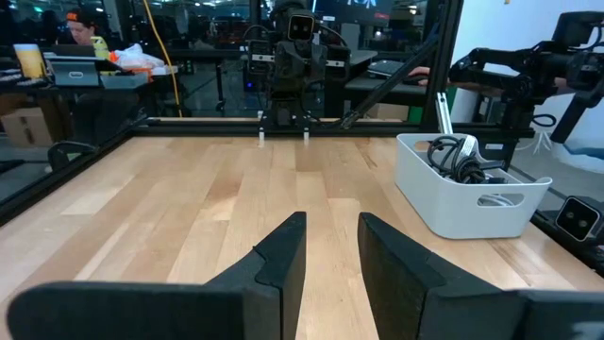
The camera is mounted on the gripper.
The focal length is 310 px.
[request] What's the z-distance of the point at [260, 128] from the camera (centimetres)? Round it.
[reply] 73cm
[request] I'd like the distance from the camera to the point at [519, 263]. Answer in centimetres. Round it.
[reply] 35cm
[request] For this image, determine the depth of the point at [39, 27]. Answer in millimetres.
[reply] 2724mm
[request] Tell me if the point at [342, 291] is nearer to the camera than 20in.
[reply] yes
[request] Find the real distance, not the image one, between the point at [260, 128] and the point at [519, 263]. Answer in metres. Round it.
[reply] 0.56m
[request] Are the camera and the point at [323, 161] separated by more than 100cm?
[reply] no
